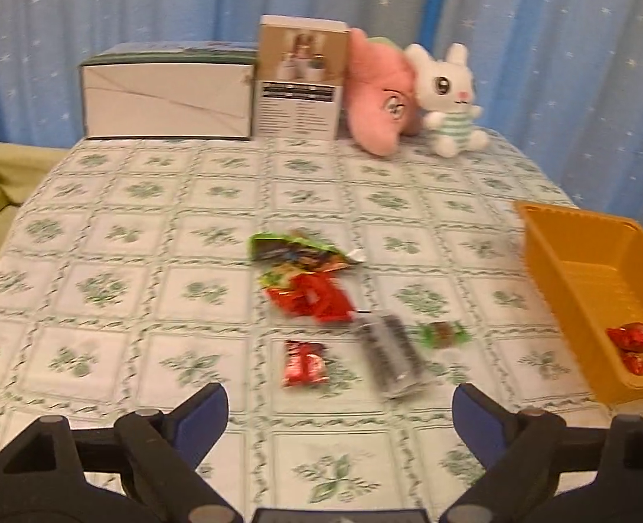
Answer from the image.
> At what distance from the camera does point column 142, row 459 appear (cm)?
7.4 centimeters
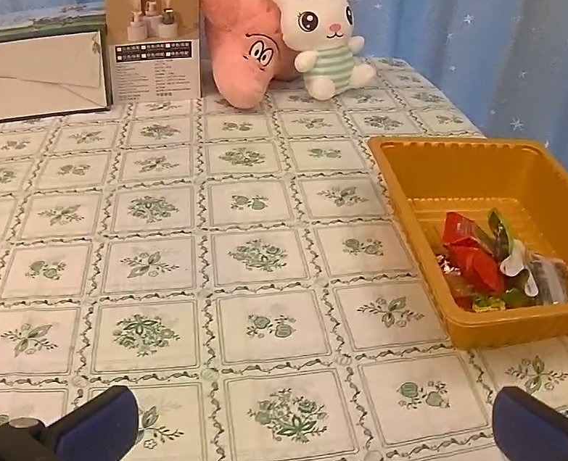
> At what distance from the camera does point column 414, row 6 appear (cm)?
95.8 centimeters
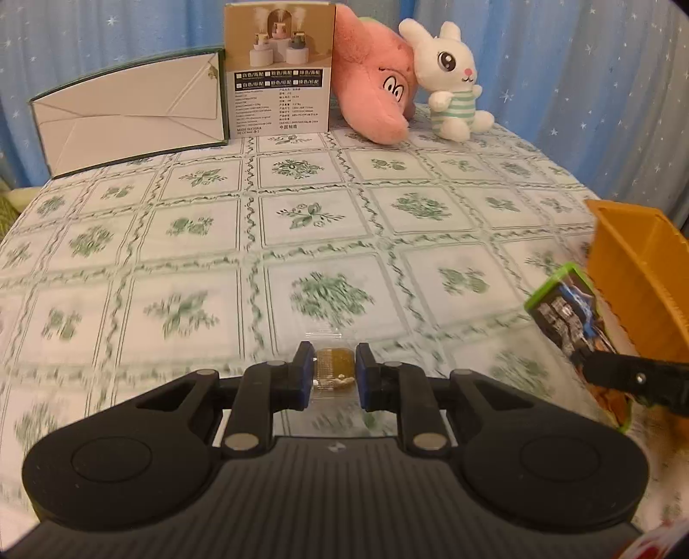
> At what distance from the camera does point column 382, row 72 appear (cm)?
37.0 centimeters
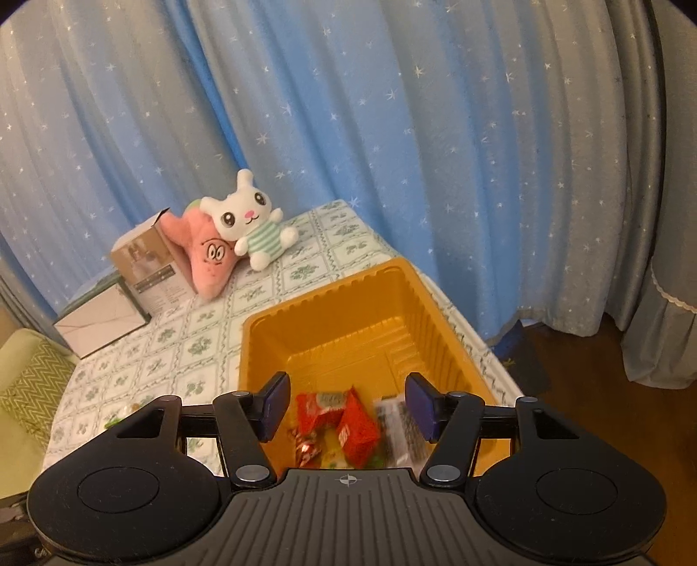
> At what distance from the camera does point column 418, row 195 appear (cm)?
84.4 centimeters
